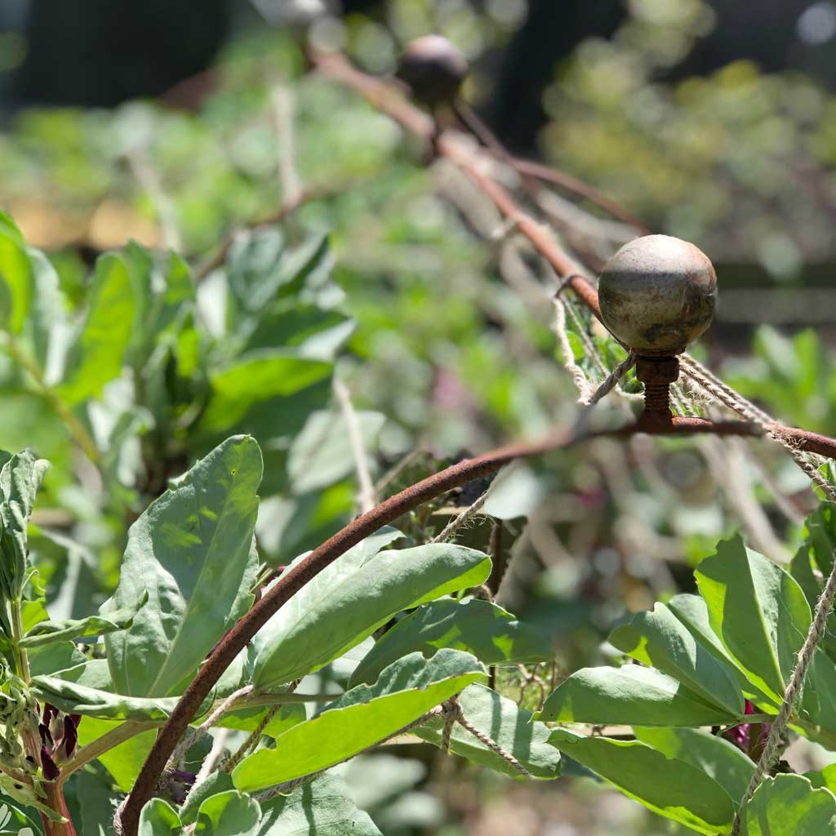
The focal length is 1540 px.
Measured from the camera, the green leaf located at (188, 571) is 0.461 meters away.
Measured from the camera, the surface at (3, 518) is 0.434 meters away.
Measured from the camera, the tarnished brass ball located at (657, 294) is 0.451 meters away.
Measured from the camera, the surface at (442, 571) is 0.459 meters away.
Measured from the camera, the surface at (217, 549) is 0.460 meters away.
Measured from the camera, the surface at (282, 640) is 0.459 meters away.
